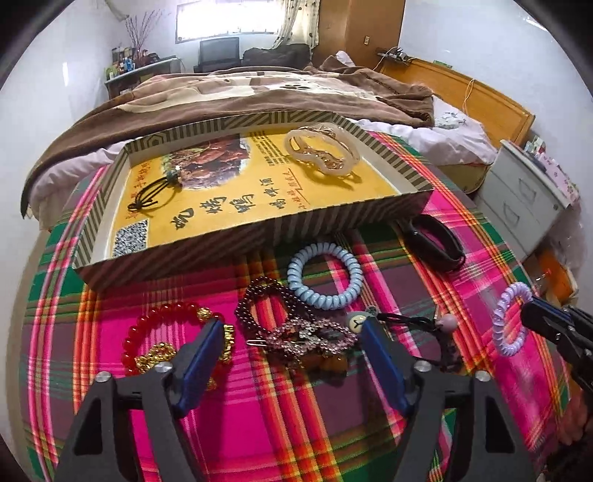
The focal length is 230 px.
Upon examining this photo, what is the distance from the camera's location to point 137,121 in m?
0.46

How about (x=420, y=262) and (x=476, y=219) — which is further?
(x=476, y=219)

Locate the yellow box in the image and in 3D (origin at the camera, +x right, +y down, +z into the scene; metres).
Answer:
[334, 219], at (0.030, -0.030, 0.168)

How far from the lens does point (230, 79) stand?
2.524 ft

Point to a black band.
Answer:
[434, 237]

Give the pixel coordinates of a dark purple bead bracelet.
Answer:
[259,304]

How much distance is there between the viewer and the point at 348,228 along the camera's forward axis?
18.7 centimetres

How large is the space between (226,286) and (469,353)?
19.1 cm

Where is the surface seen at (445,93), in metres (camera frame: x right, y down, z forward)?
(1.042, -1.144, 0.988)

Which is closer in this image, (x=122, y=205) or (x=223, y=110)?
(x=122, y=205)

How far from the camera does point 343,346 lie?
11.8cm

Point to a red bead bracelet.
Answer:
[159,334]

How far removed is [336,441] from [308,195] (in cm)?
20.0

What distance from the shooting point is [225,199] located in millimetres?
199

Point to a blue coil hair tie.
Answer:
[324, 276]

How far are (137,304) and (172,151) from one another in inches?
9.35

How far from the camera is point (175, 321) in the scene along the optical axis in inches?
5.12

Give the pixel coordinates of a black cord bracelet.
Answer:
(154, 190)

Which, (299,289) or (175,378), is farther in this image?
(299,289)

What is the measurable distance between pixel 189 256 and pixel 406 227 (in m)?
0.18

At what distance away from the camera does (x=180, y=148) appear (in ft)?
0.88

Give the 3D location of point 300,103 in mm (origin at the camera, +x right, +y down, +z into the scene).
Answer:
(20, -505, 612)

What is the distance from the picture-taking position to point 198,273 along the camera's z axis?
0.505ft
